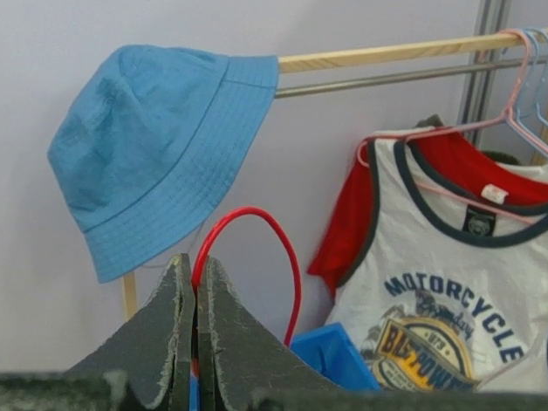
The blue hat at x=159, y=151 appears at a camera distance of 48.7 cm.
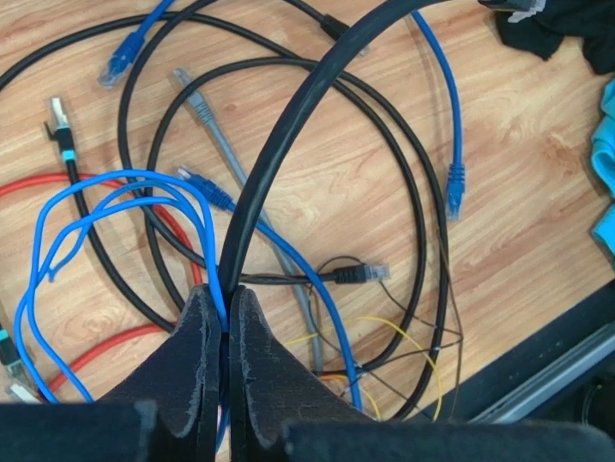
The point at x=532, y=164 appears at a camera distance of 49.2 cm.
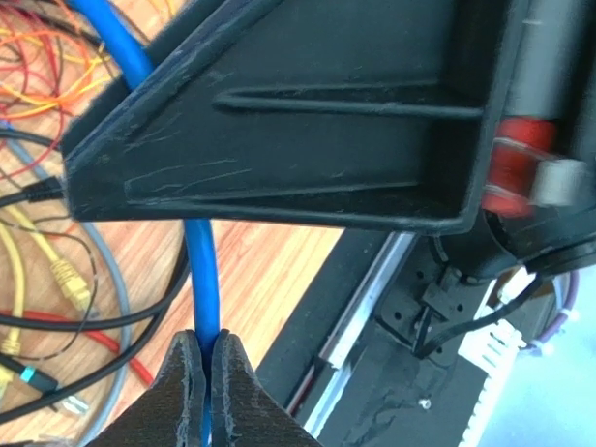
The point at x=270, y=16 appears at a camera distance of 11.7 cm.
